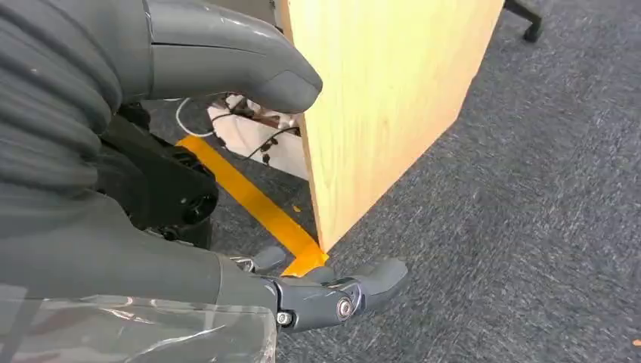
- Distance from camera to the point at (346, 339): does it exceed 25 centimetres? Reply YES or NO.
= YES.
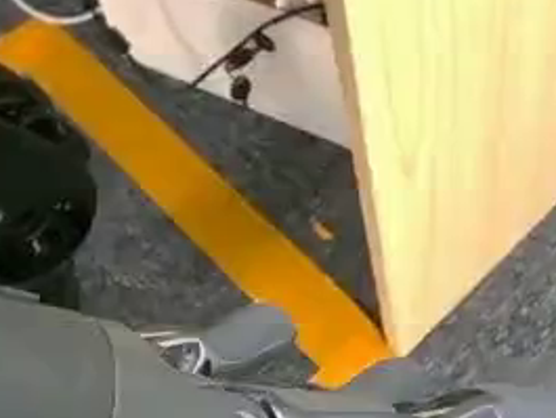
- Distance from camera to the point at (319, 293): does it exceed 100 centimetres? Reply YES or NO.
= NO.
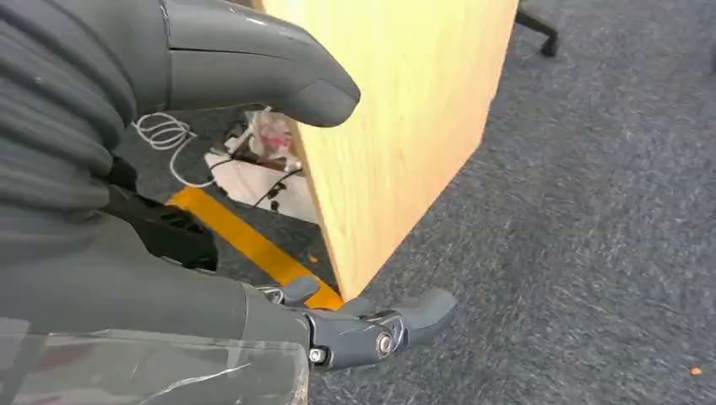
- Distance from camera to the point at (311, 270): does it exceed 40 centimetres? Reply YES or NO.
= YES.
